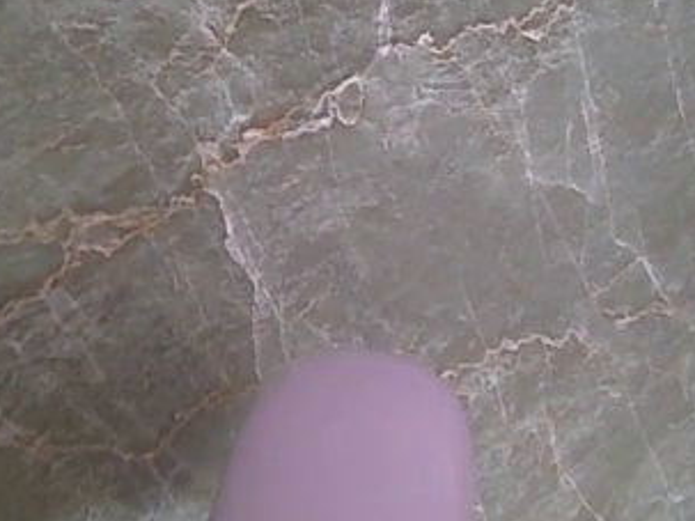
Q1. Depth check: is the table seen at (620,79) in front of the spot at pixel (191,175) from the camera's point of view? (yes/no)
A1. No

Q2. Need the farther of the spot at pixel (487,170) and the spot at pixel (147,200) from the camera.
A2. The spot at pixel (487,170) lies farther out.

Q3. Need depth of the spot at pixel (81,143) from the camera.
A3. The camera is 0.103 m from the spot at pixel (81,143).

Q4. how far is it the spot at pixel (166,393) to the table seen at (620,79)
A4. Looks like 0.096 m.

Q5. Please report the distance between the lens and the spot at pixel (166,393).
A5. Roughly 0.112 m from the viewpoint.

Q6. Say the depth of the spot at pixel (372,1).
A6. Depth: 0.126 m.

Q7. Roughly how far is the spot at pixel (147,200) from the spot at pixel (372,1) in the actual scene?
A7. 0.043 m or so.

